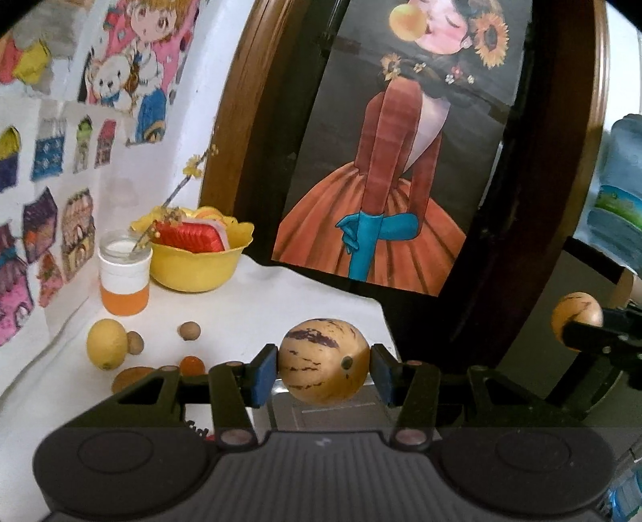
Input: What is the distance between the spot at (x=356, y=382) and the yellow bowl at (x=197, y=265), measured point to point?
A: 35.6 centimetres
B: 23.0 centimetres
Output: A
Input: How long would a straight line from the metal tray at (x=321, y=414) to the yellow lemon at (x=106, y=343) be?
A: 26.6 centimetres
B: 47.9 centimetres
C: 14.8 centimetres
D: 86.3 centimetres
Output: A
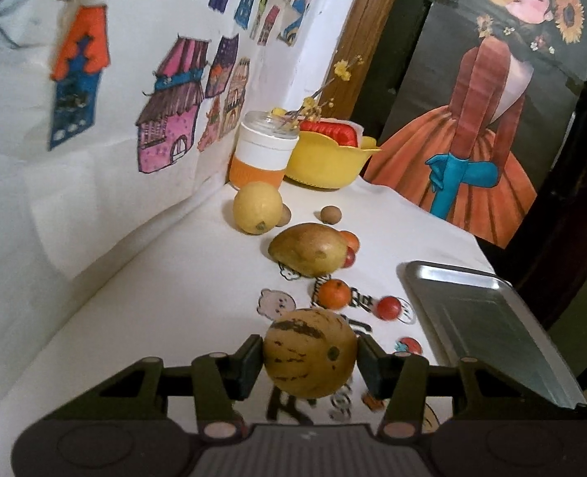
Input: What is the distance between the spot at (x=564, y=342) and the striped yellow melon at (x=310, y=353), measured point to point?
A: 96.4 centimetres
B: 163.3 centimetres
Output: A
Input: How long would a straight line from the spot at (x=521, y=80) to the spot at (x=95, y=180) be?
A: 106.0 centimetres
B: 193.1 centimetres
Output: A
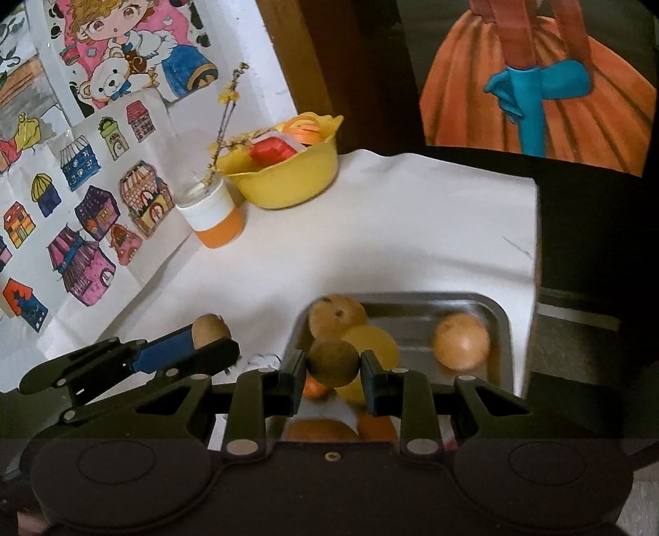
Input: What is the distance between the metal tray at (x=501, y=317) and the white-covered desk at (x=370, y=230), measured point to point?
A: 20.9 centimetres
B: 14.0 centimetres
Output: A
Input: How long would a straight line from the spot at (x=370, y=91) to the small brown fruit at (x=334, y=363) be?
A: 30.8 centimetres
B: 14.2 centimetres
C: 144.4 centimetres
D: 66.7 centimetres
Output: D
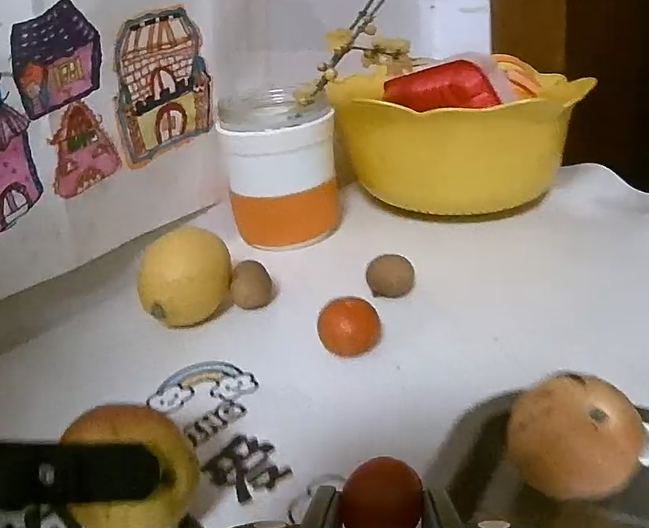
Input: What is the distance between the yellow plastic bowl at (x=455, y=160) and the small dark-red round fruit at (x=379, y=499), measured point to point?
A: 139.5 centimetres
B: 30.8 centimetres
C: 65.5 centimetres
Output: B
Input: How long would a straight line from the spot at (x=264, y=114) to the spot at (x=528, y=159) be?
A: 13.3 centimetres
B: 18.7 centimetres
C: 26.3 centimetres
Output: B
